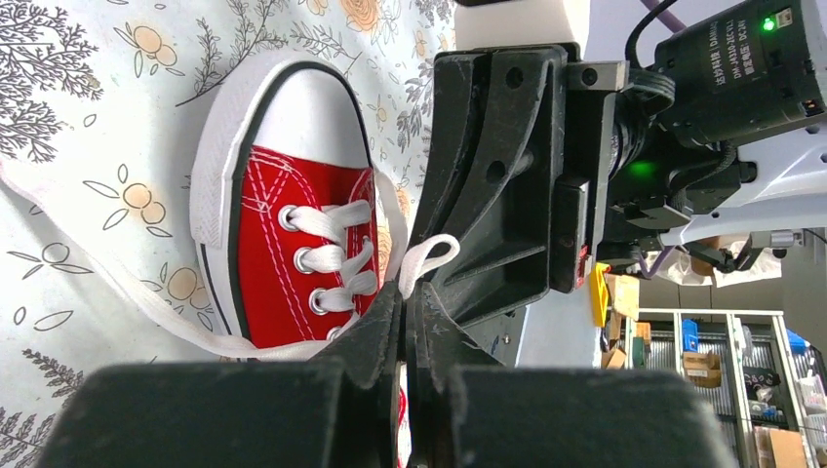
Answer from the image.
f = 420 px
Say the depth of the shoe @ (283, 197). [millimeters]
Estimated at 152 mm.
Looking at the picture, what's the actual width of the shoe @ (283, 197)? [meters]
Close to 0.073 m.
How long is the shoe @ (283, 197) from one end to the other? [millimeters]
Probably 106 mm.
